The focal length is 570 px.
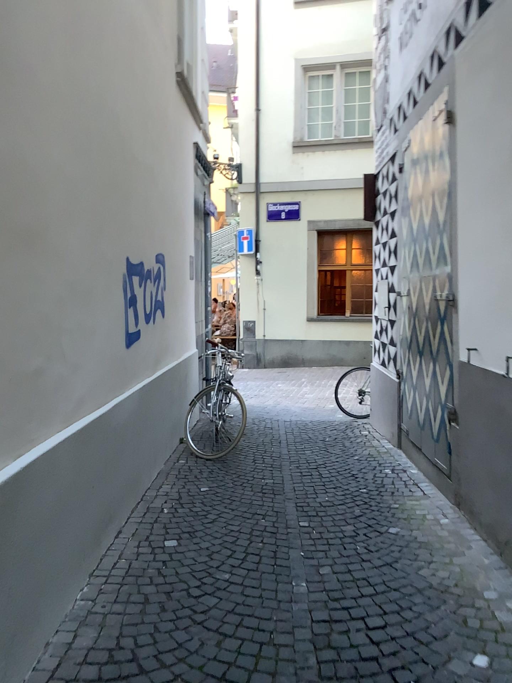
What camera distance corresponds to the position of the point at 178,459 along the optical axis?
4883mm

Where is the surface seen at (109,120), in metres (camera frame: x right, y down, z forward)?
(-0.83, -1.22, 3.22)

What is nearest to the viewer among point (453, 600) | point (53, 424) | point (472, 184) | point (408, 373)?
point (53, 424)

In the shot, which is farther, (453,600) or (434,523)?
(434,523)

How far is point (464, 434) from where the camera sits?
353cm

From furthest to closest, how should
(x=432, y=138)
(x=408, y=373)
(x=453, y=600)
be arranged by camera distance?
(x=408, y=373), (x=432, y=138), (x=453, y=600)

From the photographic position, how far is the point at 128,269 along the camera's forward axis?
367 cm

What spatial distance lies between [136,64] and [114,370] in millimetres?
2135

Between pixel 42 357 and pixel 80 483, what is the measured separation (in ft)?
2.25

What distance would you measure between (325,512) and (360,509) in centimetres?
23

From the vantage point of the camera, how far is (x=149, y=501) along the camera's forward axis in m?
3.77

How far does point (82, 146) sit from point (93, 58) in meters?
0.53

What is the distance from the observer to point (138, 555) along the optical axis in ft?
9.70

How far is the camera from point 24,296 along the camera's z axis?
2.09 metres

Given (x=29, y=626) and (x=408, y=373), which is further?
(x=408, y=373)

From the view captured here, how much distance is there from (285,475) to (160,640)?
2368 millimetres

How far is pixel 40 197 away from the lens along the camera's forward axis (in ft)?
7.29

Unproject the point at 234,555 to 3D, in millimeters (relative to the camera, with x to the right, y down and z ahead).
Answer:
(-109, 1192, 3055)

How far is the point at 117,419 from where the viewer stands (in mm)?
3289

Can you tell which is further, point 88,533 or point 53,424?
point 88,533

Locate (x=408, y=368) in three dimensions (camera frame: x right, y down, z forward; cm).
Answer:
(134, 30, 495)

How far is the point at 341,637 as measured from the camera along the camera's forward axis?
2318 mm

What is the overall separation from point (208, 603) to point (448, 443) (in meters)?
1.98
